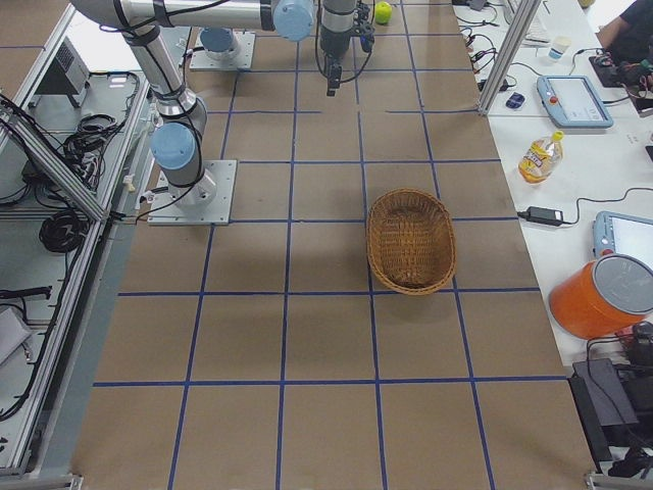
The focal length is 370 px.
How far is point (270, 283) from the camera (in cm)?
108.1
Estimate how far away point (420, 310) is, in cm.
103.5
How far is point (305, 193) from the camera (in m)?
1.236
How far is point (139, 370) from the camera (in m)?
0.962
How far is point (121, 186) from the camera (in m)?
2.202
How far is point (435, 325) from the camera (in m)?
1.016
